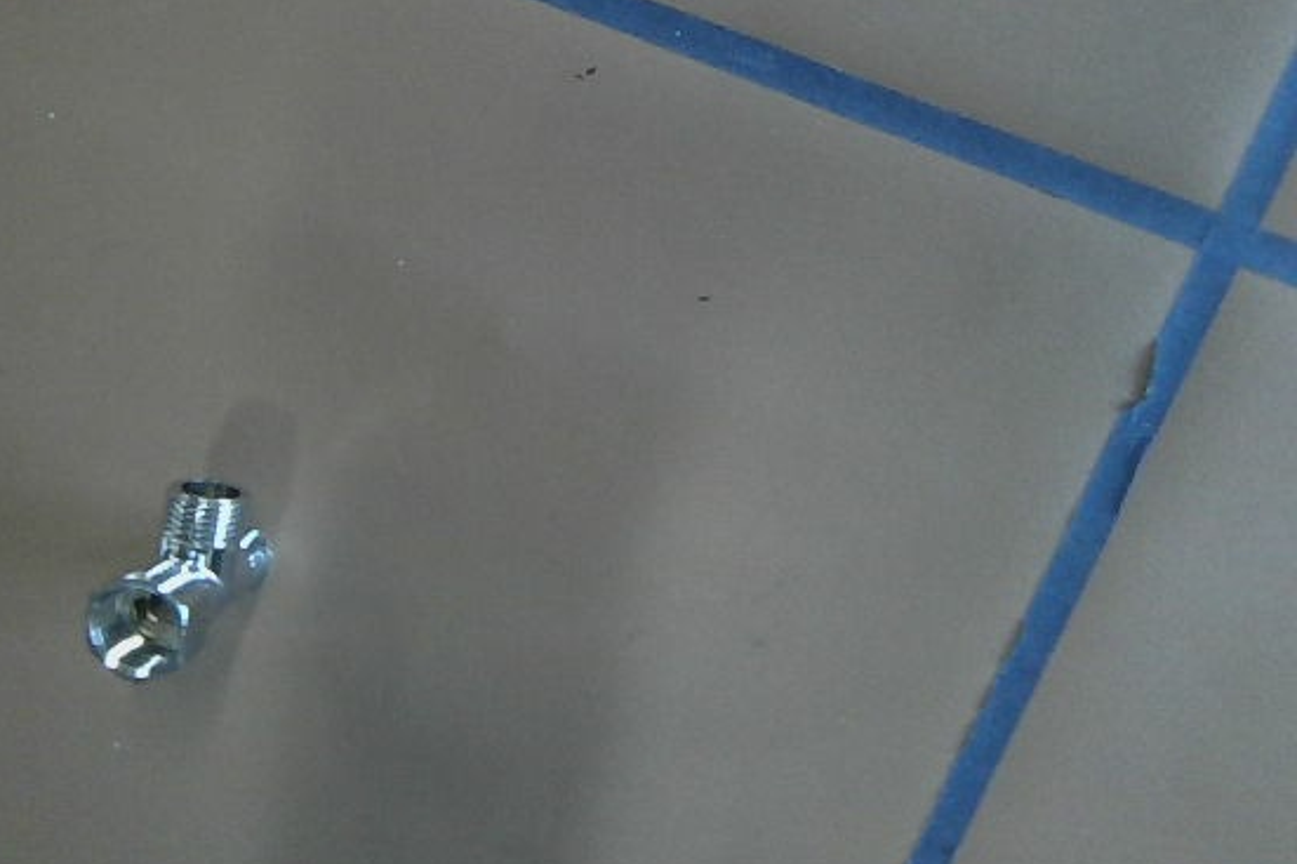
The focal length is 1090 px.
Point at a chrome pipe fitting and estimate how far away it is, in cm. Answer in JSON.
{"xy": [149, 620], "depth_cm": 25.7}
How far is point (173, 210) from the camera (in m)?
0.297
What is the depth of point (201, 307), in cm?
29.8
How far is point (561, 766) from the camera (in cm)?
29.5
